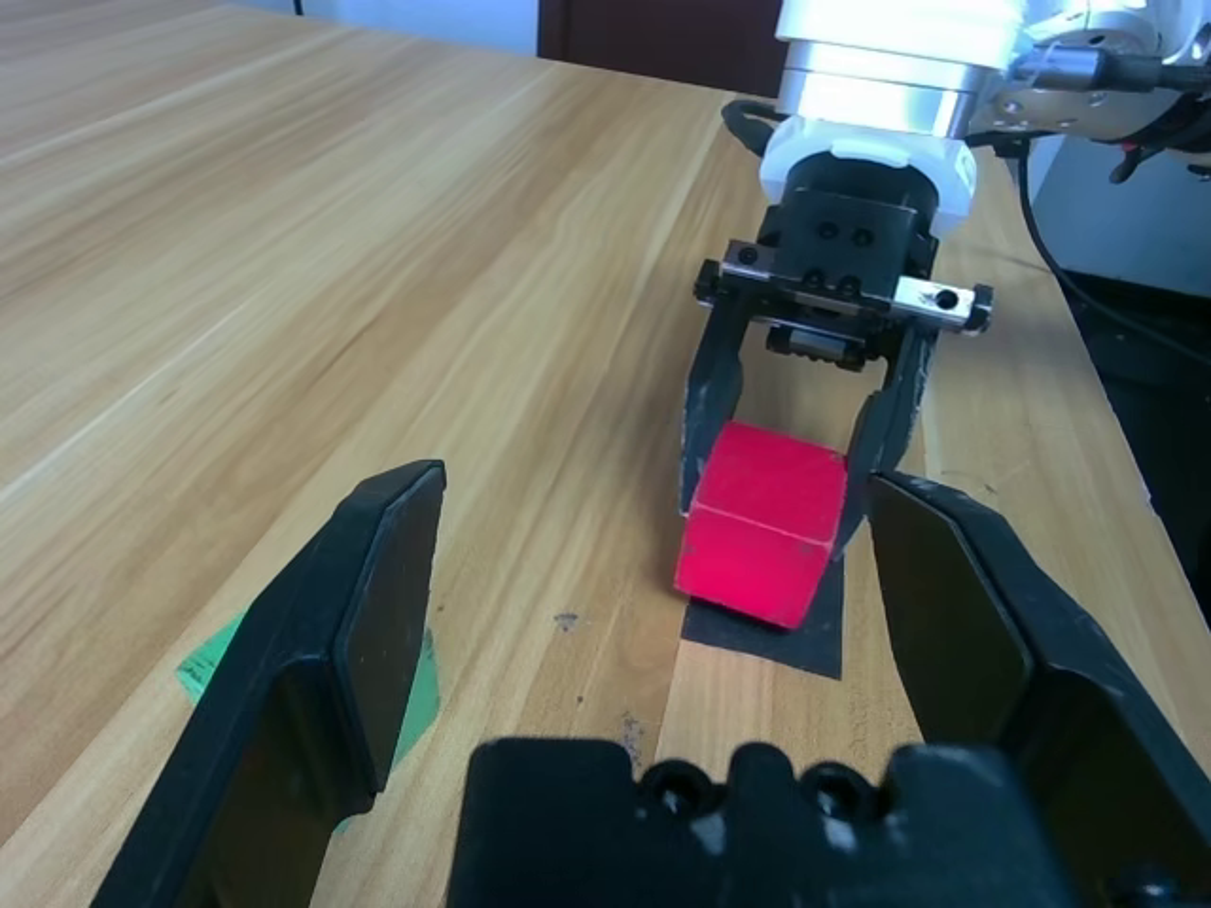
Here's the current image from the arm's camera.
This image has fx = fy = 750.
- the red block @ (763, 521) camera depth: 20.7 centimetres
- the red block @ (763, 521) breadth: 3.9 centimetres
